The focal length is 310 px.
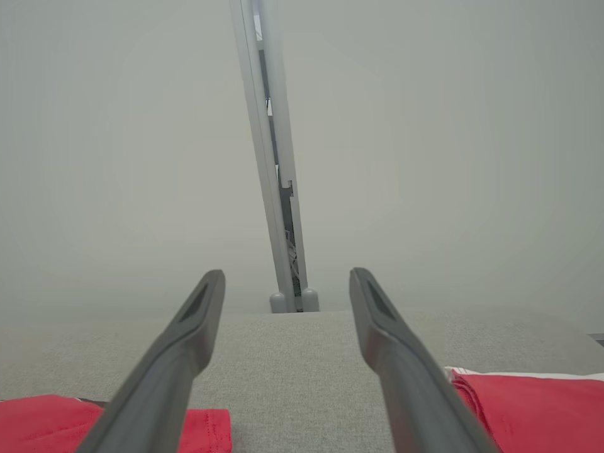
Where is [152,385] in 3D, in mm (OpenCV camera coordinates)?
(-31, 33, 59)

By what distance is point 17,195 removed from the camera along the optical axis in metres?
0.672

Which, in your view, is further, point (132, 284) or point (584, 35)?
point (132, 284)

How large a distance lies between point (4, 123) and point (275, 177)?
1.934 ft

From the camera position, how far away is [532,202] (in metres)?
0.634

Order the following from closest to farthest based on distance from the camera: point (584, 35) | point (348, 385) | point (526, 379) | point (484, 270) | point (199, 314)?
point (199, 314) → point (526, 379) → point (348, 385) → point (584, 35) → point (484, 270)

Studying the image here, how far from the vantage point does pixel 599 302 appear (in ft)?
2.280

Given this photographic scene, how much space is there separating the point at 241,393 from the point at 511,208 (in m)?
0.622

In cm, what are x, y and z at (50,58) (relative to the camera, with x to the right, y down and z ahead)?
(-48.7, -32.6, 58.1)

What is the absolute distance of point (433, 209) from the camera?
25.70 inches

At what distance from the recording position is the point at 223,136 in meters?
0.622

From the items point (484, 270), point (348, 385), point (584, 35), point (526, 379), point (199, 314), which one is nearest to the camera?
point (199, 314)

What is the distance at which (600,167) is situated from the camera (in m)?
0.604

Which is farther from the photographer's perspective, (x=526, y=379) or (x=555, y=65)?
(x=555, y=65)

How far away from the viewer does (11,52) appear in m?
0.577

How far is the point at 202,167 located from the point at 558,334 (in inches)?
24.89

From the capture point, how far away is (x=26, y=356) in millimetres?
388

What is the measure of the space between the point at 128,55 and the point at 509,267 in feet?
2.878

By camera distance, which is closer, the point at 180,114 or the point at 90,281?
the point at 180,114

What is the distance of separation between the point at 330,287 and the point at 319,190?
0.777 feet

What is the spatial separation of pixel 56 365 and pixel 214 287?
16.70 inches

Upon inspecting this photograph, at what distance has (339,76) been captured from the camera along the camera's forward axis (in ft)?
1.916

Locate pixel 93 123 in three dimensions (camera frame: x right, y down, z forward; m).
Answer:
(-0.425, -0.211, 0.619)
